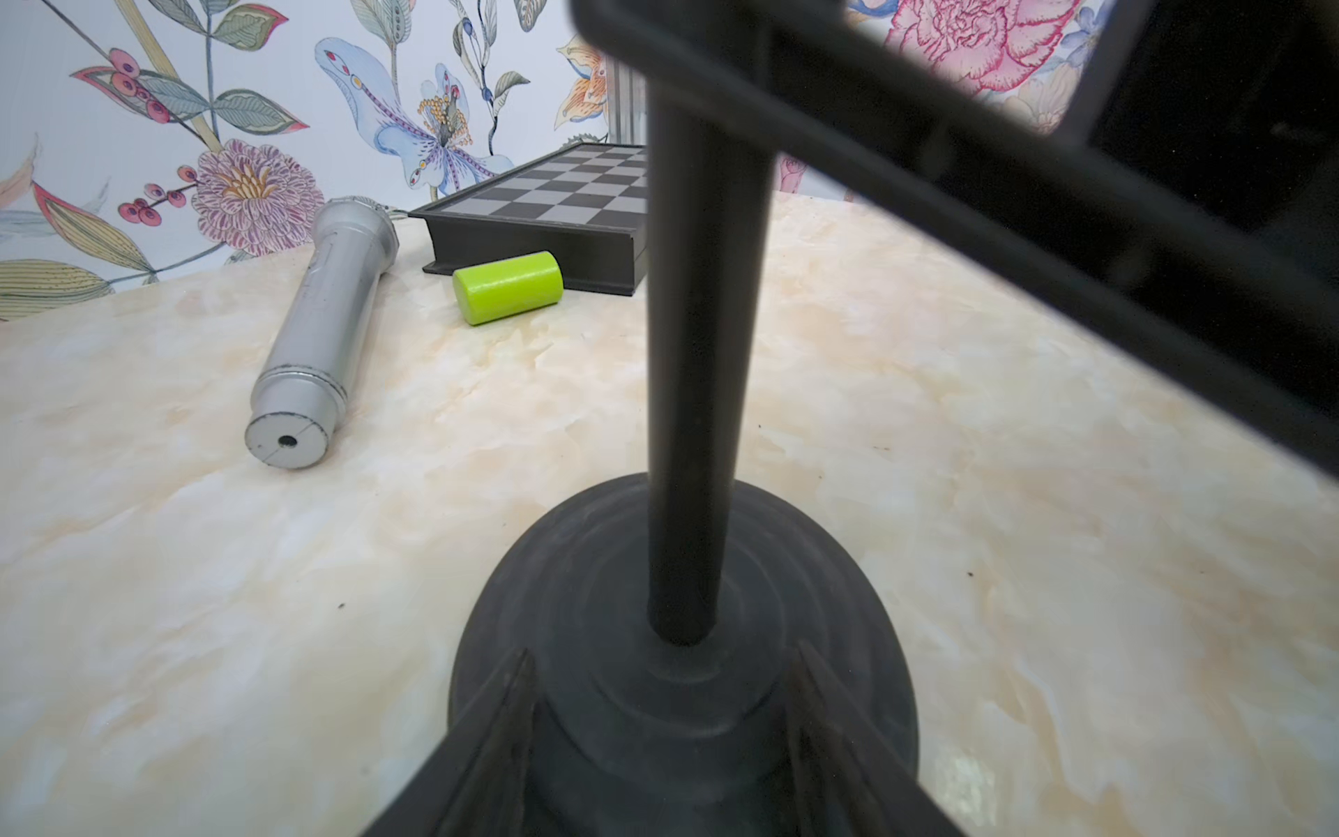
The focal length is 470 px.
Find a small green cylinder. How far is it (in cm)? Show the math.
Pixel: (499, 289)
Endpoints: (457, 299), (559, 271)
Span in the image = sqrt((559 - 457)**2 + (299 - 271)**2) = 106 px
Physical span ~ 6.0 cm
Depth = focal length * physical span / span in the image = 470 * 6.0 / 106 = 26.6 cm
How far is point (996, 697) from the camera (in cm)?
12.1
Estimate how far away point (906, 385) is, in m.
0.23
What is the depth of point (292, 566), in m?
0.15
